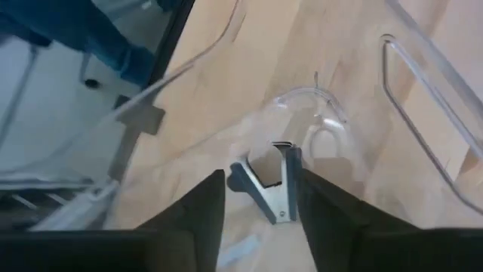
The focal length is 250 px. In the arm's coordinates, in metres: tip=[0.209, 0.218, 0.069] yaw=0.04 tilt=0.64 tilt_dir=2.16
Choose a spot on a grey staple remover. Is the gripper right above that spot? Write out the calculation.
Grey staple remover: at (269, 191)
Where the gripper would land: (286, 179)
Gap right in the image ≈ -0.012 m
Gap up in the image ≈ -0.009 m
Image right, in the arm's axes = (cos(yaw), sin(yaw)) = (cos(0.04), sin(0.04)) = (0.999, 0.040)
Image up, in the arm's axes = (-sin(yaw), cos(yaw)) = (-0.040, 0.999)
Move = gap right * image right + gap up * image up = -0.012 * (0.999, 0.040) + (-0.009) * (-0.040, 0.999) = (-0.012, -0.009) m
Target = tip + move = (0.209, 0.218) + (-0.012, -0.009) = (0.197, 0.209) m
Length of the move = sqrt((-0.012)^2 + (-0.009)^2) = 0.015 m
Lined up (within 0.02 m)? 0.015 < 0.02, so yes
